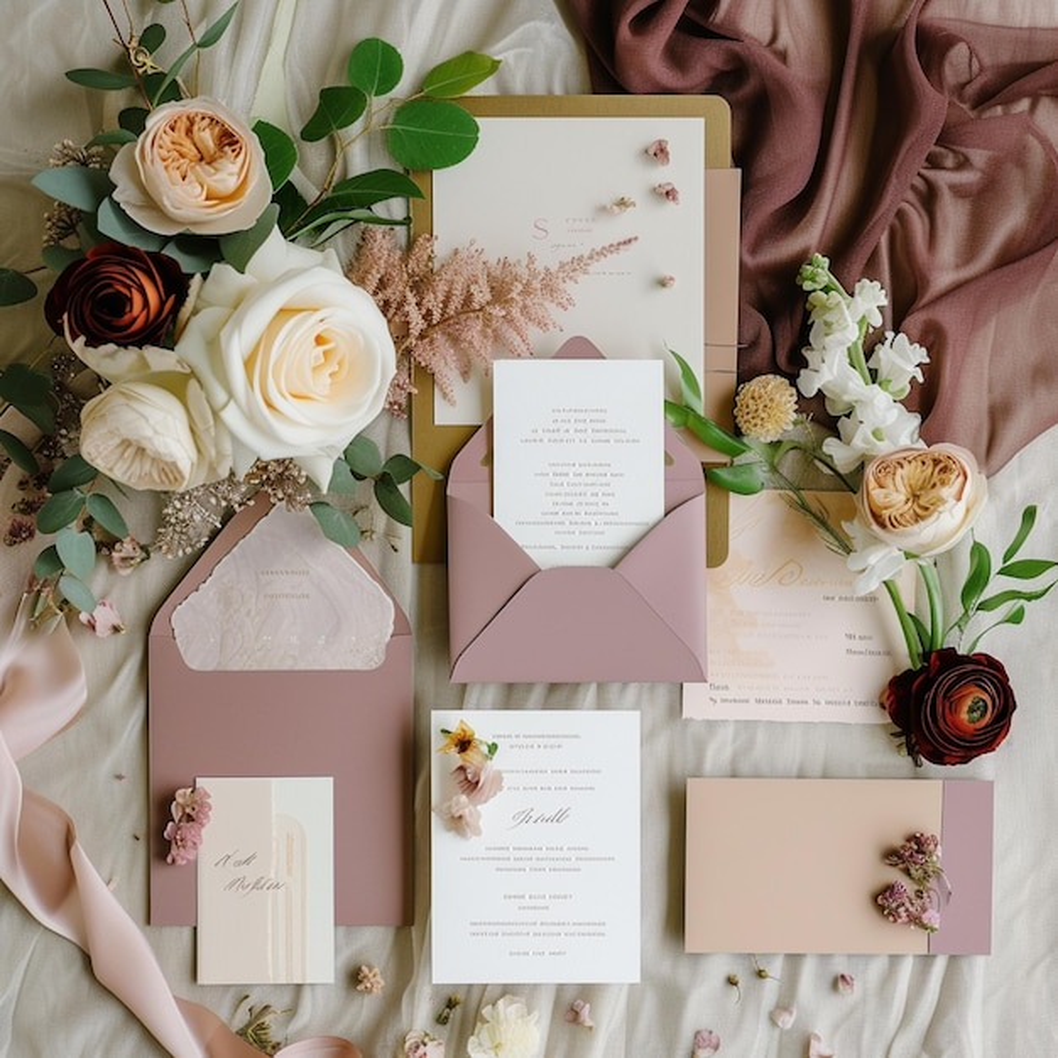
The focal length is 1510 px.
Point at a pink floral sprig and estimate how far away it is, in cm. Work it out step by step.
Position in the image: (923, 888)
Edges: (911, 927), (921, 834)
Apparent span = √((921 − 911)² + (927 − 834)²) = 94 px
Physical span ≈ 5.2 cm
Depth = focal length × physical span ÷ apparent span = 1510 × 5.2 ÷ 94 = 83.5 cm
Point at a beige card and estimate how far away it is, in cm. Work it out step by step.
Position in the image: (791, 622)
Edges: (761, 492), (815, 719)
Apparent span = √((815 − 761)² + (719 − 492)²) = 233 px
Physical span ≈ 13.1 cm
Depth = focal length × physical span ÷ apparent span = 1510 × 13.1 ÷ 233 = 84.9 cm
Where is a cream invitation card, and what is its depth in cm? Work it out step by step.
Position in the image: (582, 217)
Edges: (440, 169), (700, 291)
Apparent span = √((700 − 440)² + (291 − 169)²) = 287 px
Physical span ≈ 15.8 cm
Depth = focal length × physical span ÷ apparent span = 1510 × 15.8 ÷ 287 = 83.1 cm
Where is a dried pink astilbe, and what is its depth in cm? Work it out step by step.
Position in the image: (460, 303)
Edges: (382, 310), (629, 242)
Apparent span = √((629 − 382)² + (310 − 242)²) = 256 px
Physical span ≈ 13.9 cm
Depth = focal length × physical span ÷ apparent span = 1510 × 13.9 ÷ 256 = 82.0 cm
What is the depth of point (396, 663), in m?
0.840
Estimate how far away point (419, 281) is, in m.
0.826
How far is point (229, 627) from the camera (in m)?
0.836
